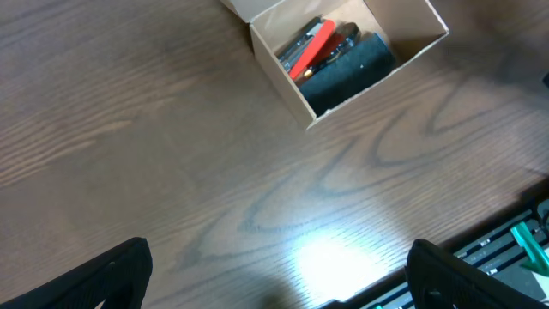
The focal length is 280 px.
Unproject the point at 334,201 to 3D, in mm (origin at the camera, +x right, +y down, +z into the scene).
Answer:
(85, 68, 408)

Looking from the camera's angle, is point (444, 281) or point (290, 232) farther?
point (290, 232)

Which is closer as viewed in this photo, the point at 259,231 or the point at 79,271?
the point at 79,271

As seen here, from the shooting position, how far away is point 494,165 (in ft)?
1.356

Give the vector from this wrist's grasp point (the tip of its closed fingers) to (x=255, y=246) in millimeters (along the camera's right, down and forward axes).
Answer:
(-30, 99, 308)

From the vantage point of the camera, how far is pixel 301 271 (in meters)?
0.402

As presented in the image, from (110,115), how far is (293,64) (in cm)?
28.1

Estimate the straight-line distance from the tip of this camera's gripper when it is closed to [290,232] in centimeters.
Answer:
32.0

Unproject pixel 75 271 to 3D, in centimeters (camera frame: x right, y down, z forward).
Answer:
(-5.1, 2.9, 7.0)

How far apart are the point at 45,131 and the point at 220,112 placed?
259mm

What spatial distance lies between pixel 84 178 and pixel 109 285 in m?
0.405

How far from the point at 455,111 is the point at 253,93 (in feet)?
1.003

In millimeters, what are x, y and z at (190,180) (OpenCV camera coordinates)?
(-125, 38, 407)

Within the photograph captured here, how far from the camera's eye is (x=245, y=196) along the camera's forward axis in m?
0.407

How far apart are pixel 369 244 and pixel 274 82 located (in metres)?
0.272

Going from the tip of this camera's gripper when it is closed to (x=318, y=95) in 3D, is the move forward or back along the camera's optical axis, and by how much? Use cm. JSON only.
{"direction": "forward", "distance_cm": 28.8}

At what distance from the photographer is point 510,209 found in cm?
41.0

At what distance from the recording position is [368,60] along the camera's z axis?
388 millimetres

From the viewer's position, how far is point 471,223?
16.07 inches

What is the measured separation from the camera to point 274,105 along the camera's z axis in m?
0.415

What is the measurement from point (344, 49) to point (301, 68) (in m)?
0.065

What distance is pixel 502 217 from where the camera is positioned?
409 mm

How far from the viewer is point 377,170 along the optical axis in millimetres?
411

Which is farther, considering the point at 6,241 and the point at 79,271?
the point at 6,241

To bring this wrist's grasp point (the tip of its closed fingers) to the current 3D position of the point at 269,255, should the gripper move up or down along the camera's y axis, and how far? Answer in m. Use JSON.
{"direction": "down", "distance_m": 0.111}
